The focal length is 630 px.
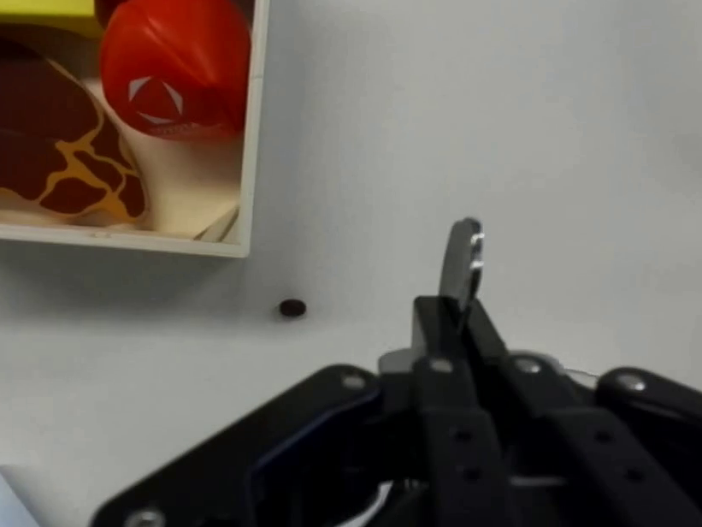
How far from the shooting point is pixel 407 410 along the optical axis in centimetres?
12.1

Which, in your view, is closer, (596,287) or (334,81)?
(334,81)

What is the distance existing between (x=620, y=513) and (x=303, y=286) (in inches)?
8.35

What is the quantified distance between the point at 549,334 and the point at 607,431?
0.699 ft

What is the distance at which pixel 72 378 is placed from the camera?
0.888 ft

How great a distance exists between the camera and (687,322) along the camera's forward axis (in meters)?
0.316

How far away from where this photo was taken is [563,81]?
0.973 ft

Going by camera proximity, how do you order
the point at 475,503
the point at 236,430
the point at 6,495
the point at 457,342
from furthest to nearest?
the point at 6,495
the point at 457,342
the point at 236,430
the point at 475,503

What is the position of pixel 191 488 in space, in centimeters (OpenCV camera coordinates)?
(-2.3, 3.3, 9.0)

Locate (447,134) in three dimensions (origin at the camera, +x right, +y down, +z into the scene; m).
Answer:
(0.044, -0.059, 0.290)

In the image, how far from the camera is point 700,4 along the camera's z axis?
0.304 m

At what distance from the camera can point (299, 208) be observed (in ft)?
0.924

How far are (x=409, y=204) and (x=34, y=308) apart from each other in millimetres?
171

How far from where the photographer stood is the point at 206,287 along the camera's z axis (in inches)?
10.92

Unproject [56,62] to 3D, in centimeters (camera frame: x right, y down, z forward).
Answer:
(-11.9, -8.1, 25.1)

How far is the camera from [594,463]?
0.301 feet

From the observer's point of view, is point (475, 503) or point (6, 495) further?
point (6, 495)

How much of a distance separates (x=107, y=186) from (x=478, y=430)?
0.675 feet

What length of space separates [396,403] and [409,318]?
17.1 centimetres

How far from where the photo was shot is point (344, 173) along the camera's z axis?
284 mm

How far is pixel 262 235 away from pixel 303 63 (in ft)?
0.256

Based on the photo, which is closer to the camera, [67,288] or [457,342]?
[457,342]

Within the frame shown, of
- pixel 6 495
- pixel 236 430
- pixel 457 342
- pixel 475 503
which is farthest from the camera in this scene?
pixel 6 495
